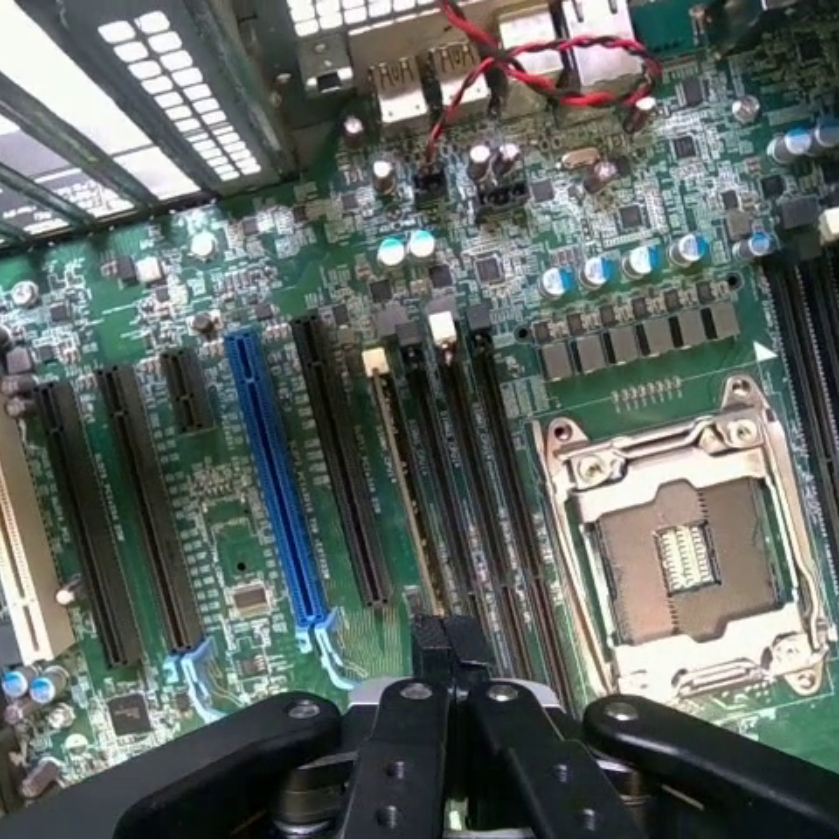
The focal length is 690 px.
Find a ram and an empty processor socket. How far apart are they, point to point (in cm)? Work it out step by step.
Ram: pixel (402, 490), depth ~ 21.2 cm
Empty processor socket: pixel (689, 560), depth ~ 21.4 cm
Difference in the image plane ~ 9.3 cm
Depth difference = 21.4 - 21.2 = 0.2 cm
Straight-line distance = sqrt(difference in the image plane**2 + depth difference**2) = sqrt(9.3**2 + 0.2**2) = 9.3 cm
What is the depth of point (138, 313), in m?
0.215
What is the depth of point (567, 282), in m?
0.204
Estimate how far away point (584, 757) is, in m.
0.086
